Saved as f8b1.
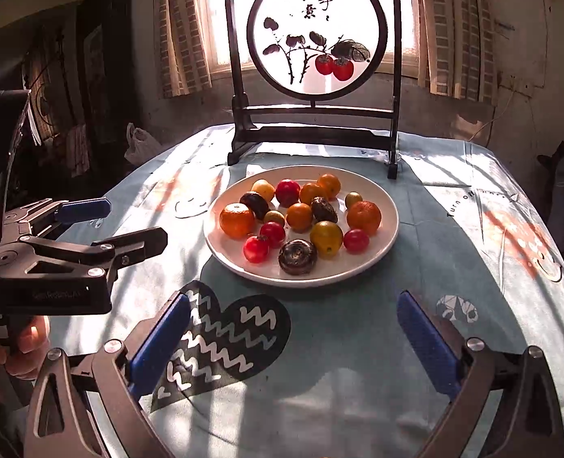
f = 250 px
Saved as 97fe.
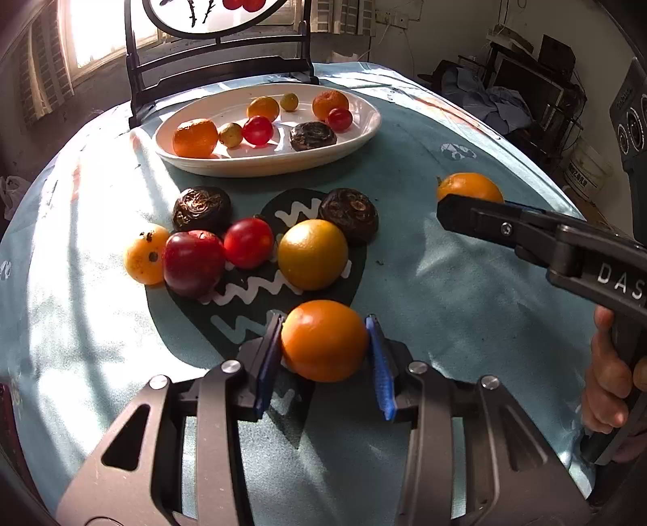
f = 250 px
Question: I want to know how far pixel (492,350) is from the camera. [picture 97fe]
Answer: 12.3 centimeters

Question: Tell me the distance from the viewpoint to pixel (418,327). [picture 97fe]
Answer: 13.5 centimeters

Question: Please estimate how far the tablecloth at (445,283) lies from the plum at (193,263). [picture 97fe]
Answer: 15.5 centimeters

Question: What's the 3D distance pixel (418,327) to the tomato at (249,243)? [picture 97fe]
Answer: 11.1 centimeters

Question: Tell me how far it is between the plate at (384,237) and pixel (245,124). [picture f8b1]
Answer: 43.0 centimeters

